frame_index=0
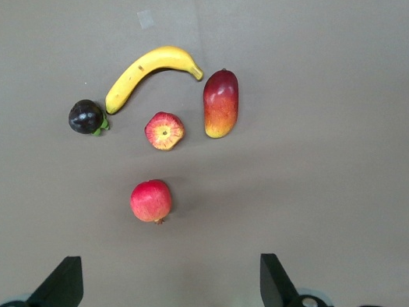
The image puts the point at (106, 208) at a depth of 24 in.
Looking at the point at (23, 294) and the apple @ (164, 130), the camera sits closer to the apple @ (164, 130).
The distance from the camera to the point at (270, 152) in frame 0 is 24 in.
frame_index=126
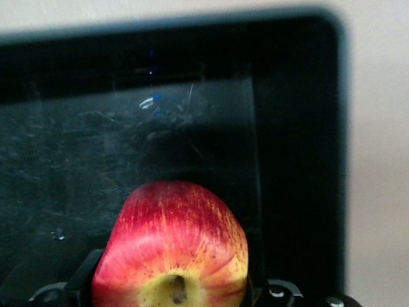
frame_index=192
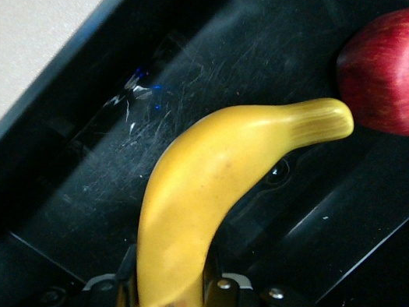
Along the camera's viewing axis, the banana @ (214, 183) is 5 in out.
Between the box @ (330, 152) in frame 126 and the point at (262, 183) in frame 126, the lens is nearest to the box @ (330, 152) in frame 126.
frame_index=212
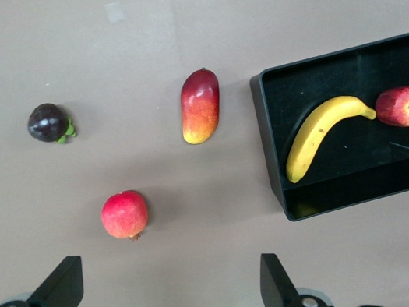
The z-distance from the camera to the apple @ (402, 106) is 20 in.
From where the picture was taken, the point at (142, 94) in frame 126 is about 8 in away.
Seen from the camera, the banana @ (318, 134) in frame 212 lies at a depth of 20 in.
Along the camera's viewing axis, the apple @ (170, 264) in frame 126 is 5 in out.
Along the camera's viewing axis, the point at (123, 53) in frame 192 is 5 in out.
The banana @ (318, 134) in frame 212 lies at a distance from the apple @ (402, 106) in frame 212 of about 6 in.
